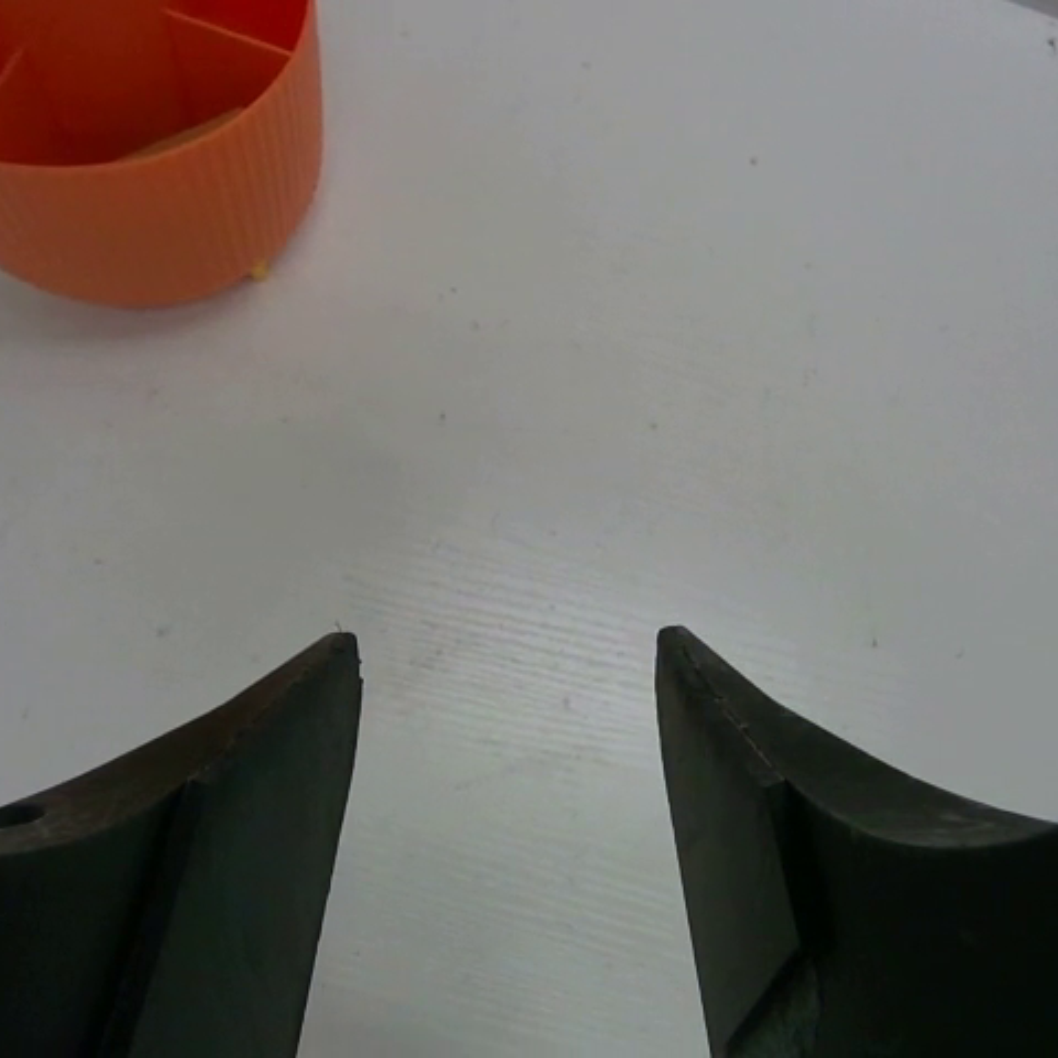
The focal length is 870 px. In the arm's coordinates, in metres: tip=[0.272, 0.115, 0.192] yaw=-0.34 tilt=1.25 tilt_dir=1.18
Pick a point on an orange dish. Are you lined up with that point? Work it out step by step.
Orange dish: at (115, 93)
Going straight down, the gripper lands at: (452, 764)
Offset right in the picture ≈ -0.120 m
Offset up in the picture ≈ 0.197 m
Picture right, in the arm's axes = (cos(yaw), sin(yaw)) = (cos(-0.34), sin(-0.34)) = (0.943, -0.333)
Picture up, in the arm's axes = (-sin(yaw), cos(yaw)) = (0.333, 0.943)
Move = offset right · picture right + offset up · picture up = -0.120 · (0.943, -0.333) + 0.197 · (0.333, 0.943) = (-0.048, 0.226) m
Target = tip + move = (0.272, 0.115) + (-0.048, 0.226) = (0.224, 0.341) m
Distance to move = √((-0.048)² + 0.226²) = 0.231 m
Lined up (within 0.02 m)? 0.231 ≥ 0.02, so no
